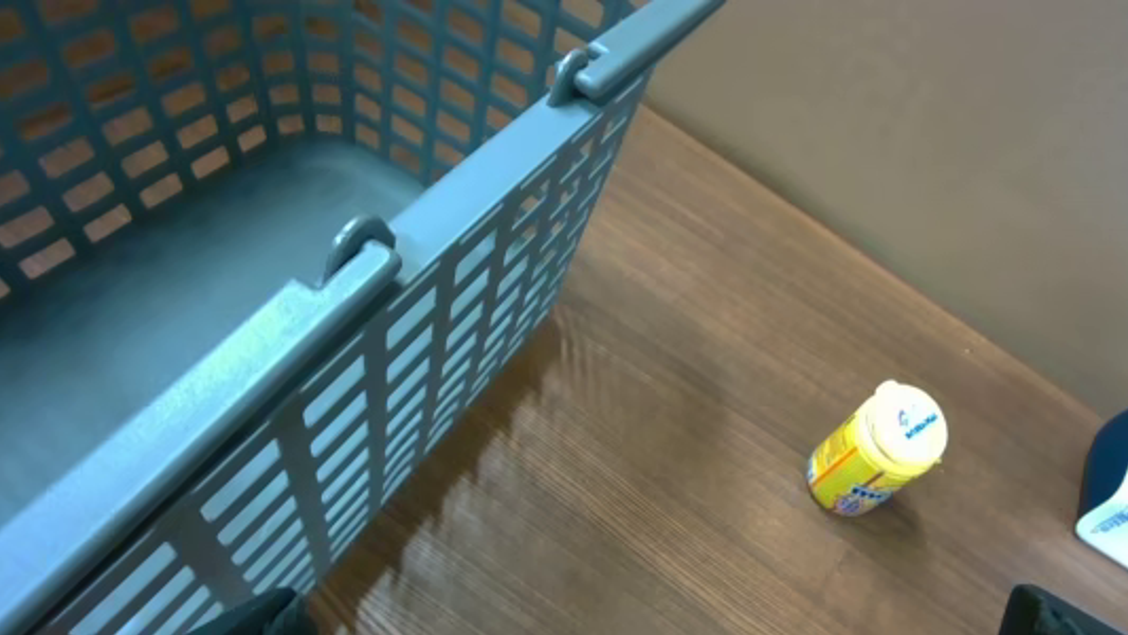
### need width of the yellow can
5.0cm

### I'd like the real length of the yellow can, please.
10.7cm

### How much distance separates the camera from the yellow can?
41.3cm

